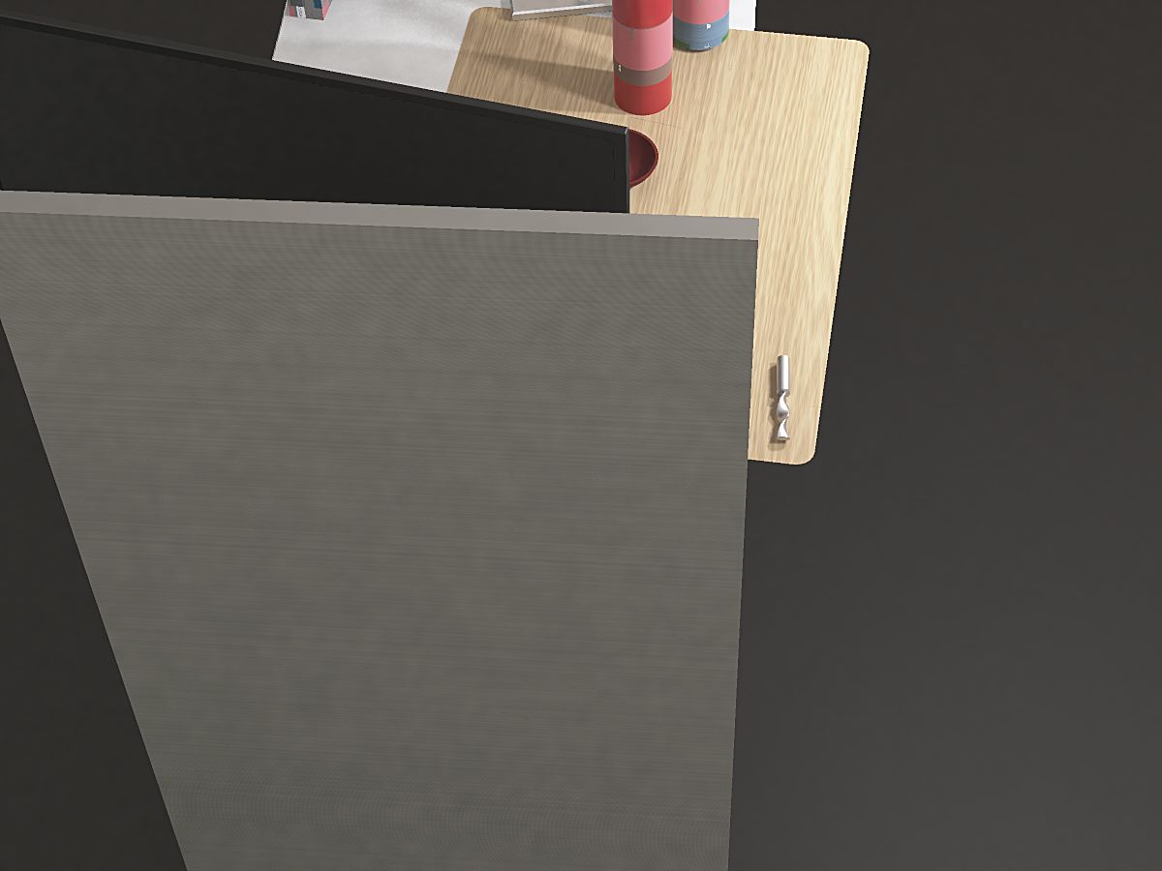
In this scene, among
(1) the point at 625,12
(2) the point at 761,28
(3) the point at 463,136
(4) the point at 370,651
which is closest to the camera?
(3) the point at 463,136

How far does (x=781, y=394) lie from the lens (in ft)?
6.64

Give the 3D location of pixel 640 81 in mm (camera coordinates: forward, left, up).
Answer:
(2246, -60, 357)

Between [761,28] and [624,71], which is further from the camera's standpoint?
[761,28]

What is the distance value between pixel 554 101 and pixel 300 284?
840mm

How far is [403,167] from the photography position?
5.434ft

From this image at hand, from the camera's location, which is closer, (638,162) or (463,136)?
(463,136)

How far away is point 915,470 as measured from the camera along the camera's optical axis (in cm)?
291.8

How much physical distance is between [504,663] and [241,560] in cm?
23.9

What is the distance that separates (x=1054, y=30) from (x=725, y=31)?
128.8 centimetres

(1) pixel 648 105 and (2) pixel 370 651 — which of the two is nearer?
(2) pixel 370 651

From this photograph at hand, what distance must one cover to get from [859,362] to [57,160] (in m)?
1.50

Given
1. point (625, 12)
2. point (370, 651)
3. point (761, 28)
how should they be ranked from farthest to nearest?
point (761, 28) > point (625, 12) > point (370, 651)

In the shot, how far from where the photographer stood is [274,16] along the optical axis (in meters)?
3.54

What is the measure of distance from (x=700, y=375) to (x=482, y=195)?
0.759 feet

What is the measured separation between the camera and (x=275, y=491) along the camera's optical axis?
1693 millimetres

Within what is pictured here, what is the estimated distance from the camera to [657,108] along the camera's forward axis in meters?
2.28

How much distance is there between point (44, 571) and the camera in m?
2.85

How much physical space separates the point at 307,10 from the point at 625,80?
374mm

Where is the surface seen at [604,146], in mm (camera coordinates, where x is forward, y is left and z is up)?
(1577, -17, 205)

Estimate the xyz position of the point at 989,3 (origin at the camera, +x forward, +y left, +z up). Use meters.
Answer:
(3.508, -0.642, 0.681)

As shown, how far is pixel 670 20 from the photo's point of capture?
7.246 feet

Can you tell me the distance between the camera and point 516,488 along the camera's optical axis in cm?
166.7
